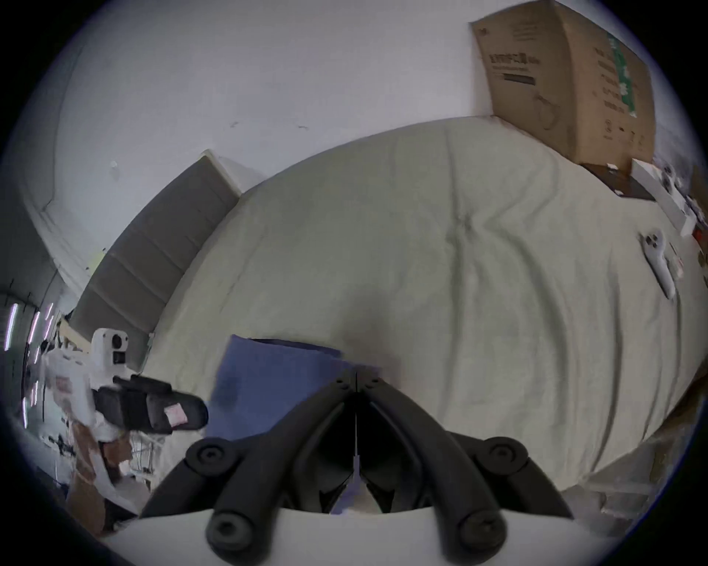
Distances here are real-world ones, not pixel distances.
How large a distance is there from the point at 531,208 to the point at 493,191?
83mm

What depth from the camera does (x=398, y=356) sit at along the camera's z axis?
0.723ft

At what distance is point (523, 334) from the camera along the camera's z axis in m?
0.174

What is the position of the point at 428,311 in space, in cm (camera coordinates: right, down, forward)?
(8.9, 3.4, 23.9)

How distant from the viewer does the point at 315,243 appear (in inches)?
16.33

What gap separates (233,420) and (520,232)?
0.468 metres

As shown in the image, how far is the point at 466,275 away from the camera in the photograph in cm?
24.5

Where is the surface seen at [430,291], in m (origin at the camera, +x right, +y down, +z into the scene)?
(0.097, 0.010, 0.254)

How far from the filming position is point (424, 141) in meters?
0.573

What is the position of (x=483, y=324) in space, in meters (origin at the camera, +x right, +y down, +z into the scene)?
(0.144, 0.046, 0.201)

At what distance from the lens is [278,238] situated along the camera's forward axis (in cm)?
49.5

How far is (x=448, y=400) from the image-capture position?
0.565 feet

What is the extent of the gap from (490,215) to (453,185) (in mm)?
124

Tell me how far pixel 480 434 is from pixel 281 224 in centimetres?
58.9

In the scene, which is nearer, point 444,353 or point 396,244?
point 444,353

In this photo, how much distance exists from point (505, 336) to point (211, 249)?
917 mm

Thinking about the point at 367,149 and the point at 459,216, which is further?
the point at 367,149

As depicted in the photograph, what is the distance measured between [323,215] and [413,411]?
46.8cm

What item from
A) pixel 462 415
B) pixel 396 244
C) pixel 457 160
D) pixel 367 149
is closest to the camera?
pixel 462 415

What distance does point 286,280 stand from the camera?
37.8 cm

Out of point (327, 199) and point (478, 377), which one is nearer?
point (478, 377)

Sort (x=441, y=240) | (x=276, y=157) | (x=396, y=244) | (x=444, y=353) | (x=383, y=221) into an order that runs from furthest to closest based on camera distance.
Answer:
(x=276, y=157)
(x=383, y=221)
(x=396, y=244)
(x=441, y=240)
(x=444, y=353)

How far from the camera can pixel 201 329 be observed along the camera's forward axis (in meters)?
0.405
